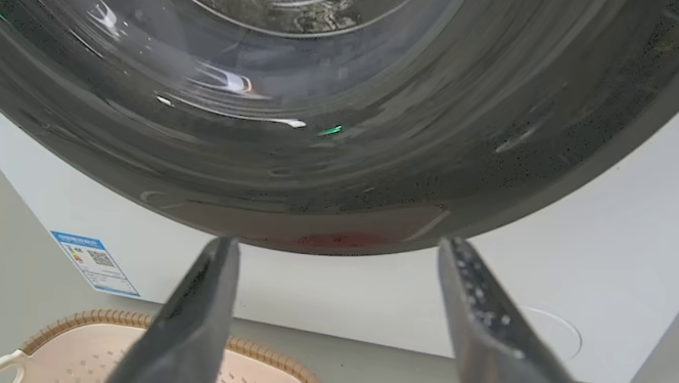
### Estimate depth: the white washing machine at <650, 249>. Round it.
Around 0.35 m

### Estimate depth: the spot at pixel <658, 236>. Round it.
Around 0.34 m

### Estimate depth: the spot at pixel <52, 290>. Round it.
Around 0.71 m

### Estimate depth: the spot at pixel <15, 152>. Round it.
Around 0.48 m

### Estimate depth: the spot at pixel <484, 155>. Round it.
Around 0.28 m

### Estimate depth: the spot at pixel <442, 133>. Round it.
Around 0.29 m

